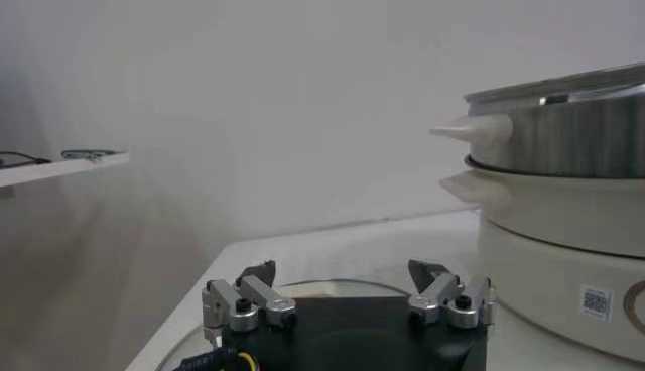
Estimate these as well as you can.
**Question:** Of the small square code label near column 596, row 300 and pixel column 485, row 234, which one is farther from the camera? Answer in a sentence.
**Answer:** In terms of distance to the camera, between pixel column 485, row 234 and the small square code label near column 596, row 300 the larger belongs to pixel column 485, row 234.

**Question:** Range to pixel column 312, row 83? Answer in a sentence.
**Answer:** The image puts pixel column 312, row 83 at a depth of 63 cm.

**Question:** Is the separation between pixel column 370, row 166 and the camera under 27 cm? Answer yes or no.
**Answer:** no

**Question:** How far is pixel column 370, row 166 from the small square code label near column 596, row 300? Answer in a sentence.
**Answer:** The direct distance between pixel column 370, row 166 and the small square code label near column 596, row 300 works out to 45 cm.

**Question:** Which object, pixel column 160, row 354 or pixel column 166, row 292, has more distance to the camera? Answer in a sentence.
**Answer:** Of pixel column 160, row 354 and pixel column 166, row 292, the more remote from the camera is pixel column 166, row 292.

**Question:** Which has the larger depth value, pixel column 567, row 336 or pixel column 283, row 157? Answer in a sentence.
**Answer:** Between pixel column 567, row 336 and pixel column 283, row 157, the one lying at greater depth is pixel column 283, row 157.

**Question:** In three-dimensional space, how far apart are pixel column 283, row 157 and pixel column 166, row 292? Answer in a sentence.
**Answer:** Between pixel column 283, row 157 and pixel column 166, row 292, the distance is 39 cm.

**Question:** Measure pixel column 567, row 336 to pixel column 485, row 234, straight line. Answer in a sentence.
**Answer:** The real-world distance between pixel column 567, row 336 and pixel column 485, row 234 is approximately 11 cm.

